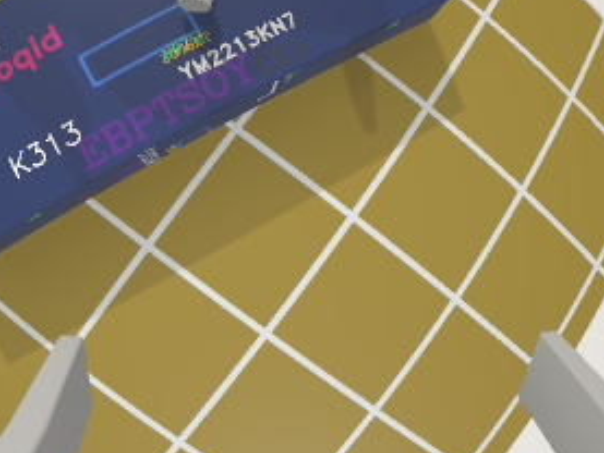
A straight line from the box near <140, 57> to pixel <206, 68> would be 2.4cm long.
Of the box near <140, 57> and pixel <177, 325>, the lower depth value goes to the box near <140, 57>.
The actual distance between pixel <149, 288> and pixel <323, 447> is close to 9.9cm.
